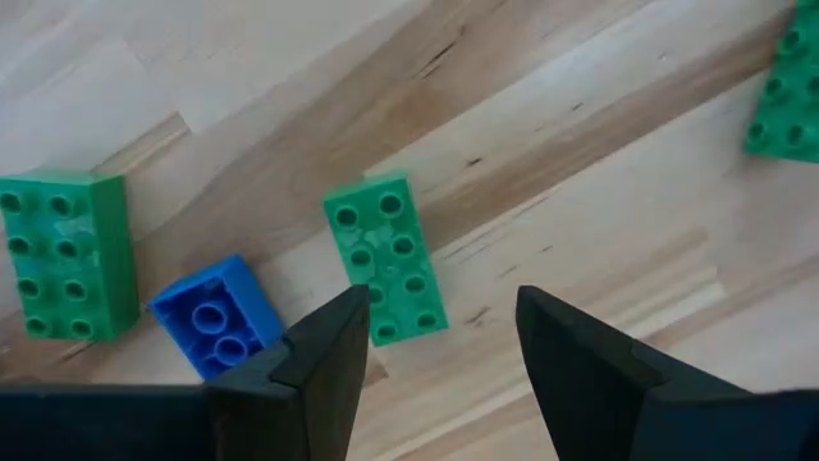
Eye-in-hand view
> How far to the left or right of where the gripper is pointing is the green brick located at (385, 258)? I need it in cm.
Centering the tool tip on the green brick located at (385, 258) calls for a sideways translation of 2.0 cm left.
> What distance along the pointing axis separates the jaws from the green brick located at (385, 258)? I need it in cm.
The along-axis distance from the fingertips to the green brick located at (385, 258) works out to 4.2 cm.
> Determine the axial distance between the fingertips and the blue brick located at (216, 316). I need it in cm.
The blue brick located at (216, 316) lies ahead of the gripper tips, along the gripper axis, by 4.1 cm.
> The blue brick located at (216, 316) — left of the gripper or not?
yes
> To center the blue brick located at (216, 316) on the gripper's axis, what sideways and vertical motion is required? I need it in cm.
The sideways and vertical offset from the gripper's axis to the blue brick located at (216, 316) is 8.5 cm left and 2.8 cm down.
